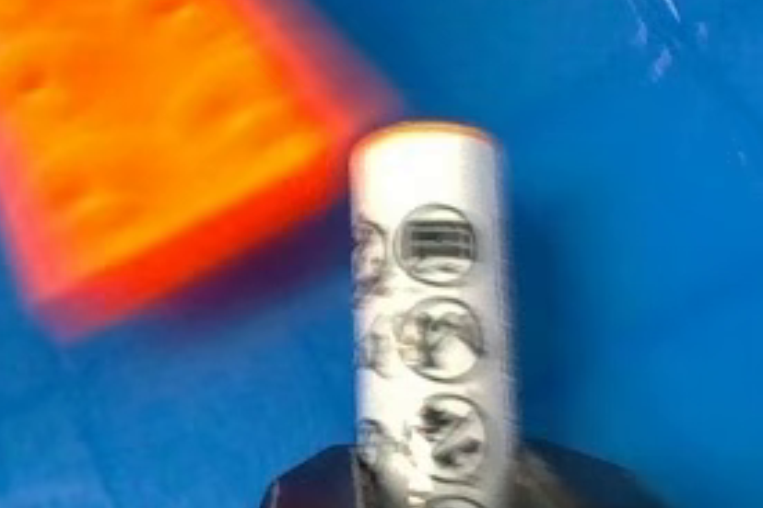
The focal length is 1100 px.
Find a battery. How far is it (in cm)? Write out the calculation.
Pixel: (427, 376)
Endpoints: (358, 387), (516, 382)
Size in pixels = sqrt((516 - 358)^2 + (387 - 382)^2) = 158 px
True size ≈ 1.4 cm
Distance = focal length * true size / size in pixels = 1100 * 1.4 / 158 = 9.7 cm
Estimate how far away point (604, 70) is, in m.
0.12
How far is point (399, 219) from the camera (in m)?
0.10
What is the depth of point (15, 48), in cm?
11.9
